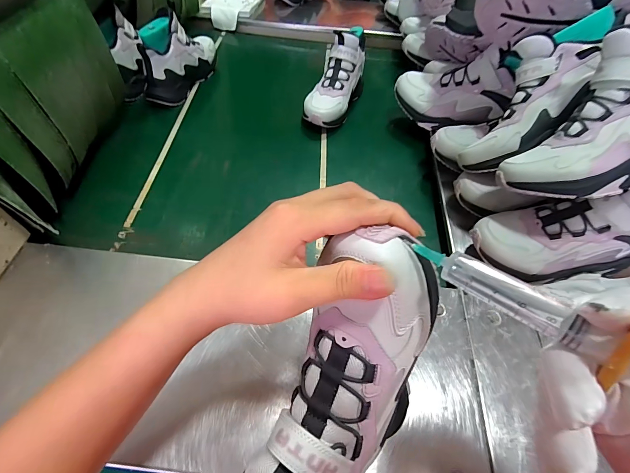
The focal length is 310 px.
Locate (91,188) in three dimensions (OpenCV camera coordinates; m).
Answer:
(-0.375, -0.081, 0.529)

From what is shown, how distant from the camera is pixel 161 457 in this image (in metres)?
0.313

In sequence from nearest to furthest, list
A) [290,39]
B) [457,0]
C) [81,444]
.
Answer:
1. [81,444]
2. [457,0]
3. [290,39]

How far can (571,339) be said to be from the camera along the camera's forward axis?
0.422 feet

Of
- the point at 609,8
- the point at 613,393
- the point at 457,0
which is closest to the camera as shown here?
the point at 613,393

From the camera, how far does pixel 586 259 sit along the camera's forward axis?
1.343 ft

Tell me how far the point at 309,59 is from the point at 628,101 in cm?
86.6

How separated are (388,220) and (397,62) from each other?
86.5 cm

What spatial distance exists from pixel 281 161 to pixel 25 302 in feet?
1.451

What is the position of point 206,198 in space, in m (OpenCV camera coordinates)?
(-0.194, -0.068, 0.562)

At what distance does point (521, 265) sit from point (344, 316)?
0.323 m

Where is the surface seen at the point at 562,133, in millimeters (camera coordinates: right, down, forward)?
(293, -122, 373)

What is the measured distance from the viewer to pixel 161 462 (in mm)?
310

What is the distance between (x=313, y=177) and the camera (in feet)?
1.959

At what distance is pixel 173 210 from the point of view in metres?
0.535

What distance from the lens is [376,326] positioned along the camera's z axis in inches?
7.68

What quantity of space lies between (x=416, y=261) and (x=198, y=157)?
54.0 centimetres

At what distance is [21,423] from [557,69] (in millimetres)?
625

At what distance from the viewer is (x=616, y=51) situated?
13.09 inches

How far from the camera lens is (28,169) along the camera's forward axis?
1.403 feet

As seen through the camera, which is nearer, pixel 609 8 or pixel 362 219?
pixel 362 219

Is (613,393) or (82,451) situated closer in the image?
(613,393)

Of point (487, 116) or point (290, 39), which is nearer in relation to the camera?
point (487, 116)
